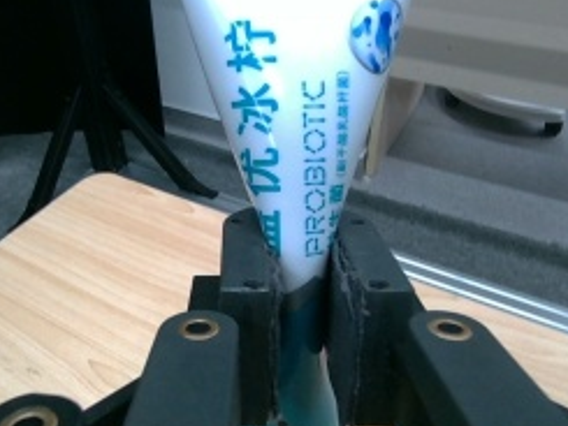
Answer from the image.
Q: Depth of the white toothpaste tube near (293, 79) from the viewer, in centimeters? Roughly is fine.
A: 7 cm
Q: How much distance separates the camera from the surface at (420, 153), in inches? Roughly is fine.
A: 63 in
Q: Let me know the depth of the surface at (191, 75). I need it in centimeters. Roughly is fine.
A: 154 cm
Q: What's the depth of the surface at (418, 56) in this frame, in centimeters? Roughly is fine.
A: 127 cm
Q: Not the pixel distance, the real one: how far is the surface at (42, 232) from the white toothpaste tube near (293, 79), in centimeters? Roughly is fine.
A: 44 cm
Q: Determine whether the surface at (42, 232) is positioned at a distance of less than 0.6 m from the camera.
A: yes
